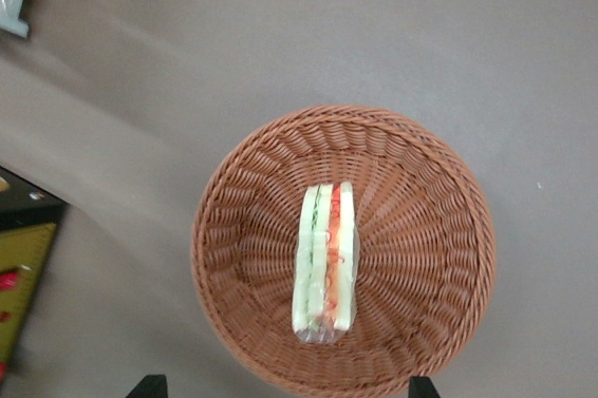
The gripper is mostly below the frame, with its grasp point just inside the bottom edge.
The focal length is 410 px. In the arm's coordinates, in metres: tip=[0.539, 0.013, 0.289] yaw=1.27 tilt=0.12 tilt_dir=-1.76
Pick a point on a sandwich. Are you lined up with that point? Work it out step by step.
Sandwich: at (326, 261)
Where the gripper would land: (331, 273)
Gap right in the picture ≈ -0.005 m
Gap up in the picture ≈ 0.008 m
Picture right, in the arm's axes = (cos(yaw), sin(yaw)) = (cos(1.27), sin(1.27)) = (0.296, 0.955)
Picture up, in the arm's axes = (-sin(yaw), cos(yaw)) = (-0.955, 0.296)
Move = gap right × picture right + gap up × picture up = -0.005 × (0.296, 0.955) + 0.008 × (-0.955, 0.296) = (-0.009, -0.002) m
Target = tip + move = (0.539, 0.013) + (-0.009, -0.002) = (0.530, 0.011) m
Distance to move = √((-0.009)² + (-0.002)²) = 0.009 m
Lined up (within 0.02 m)? 0.009 < 0.02, so yes
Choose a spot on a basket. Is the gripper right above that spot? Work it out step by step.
Basket: at (435, 257)
Where the gripper would land: (331, 273)
Gap right in the picture ≈ 0.101 m
Gap up in the picture ≈ -0.004 m
Picture right, in the arm's axes = (cos(yaw), sin(yaw)) = (cos(1.27), sin(1.27)) = (0.296, 0.955)
Picture up, in the arm's axes = (-sin(yaw), cos(yaw)) = (-0.955, 0.296)
Move = gap right × picture right + gap up × picture up = 0.101 × (0.296, 0.955) + (-0.004) × (-0.955, 0.296) = (0.034, 0.095) m
Target = tip + move = (0.539, 0.013) + (0.034, 0.095) = (0.573, 0.108) m
Distance to move = √(0.034² + 0.095²) = 0.101 m
Lined up (within 0.02 m)? 0.101 ≥ 0.02, so no
